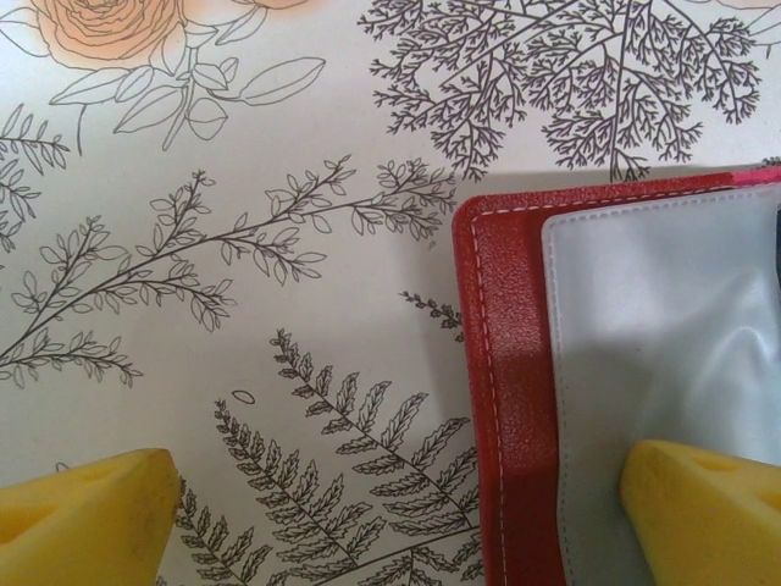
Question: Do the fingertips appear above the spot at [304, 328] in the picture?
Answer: no

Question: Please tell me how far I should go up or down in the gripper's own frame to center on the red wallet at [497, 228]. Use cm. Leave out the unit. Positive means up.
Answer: 4.4

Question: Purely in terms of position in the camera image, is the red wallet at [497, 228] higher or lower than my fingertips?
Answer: higher

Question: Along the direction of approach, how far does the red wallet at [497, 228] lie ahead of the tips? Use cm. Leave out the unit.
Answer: 1.5

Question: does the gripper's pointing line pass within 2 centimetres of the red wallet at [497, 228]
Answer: no

